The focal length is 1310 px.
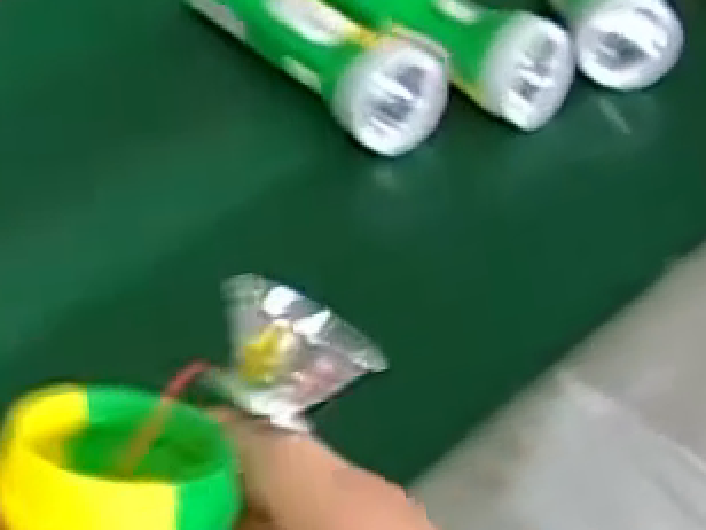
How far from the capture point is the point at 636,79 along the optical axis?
67.5 centimetres

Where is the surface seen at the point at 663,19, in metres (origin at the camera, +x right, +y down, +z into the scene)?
(0.162, -0.128, 0.667)

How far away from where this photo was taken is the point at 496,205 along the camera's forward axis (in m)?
0.643

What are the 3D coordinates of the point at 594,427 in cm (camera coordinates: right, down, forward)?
(9.8, 6.6, 52.3)

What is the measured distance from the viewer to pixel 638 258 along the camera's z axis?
1.983ft

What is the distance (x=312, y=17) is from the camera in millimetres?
652

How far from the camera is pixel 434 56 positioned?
64.5 cm

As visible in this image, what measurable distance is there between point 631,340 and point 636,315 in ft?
0.048

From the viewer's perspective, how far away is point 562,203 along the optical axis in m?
0.638

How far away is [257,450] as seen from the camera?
32.2 centimetres

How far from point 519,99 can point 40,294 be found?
10.61 inches

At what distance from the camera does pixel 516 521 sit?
1.641ft

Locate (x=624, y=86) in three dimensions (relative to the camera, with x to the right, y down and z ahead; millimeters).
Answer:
(143, -95, 678)

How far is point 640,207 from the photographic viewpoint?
63.5 cm

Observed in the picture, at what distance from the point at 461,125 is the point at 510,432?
0.212 m

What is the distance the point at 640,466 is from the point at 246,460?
0.767ft

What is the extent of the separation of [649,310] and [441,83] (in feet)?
0.536
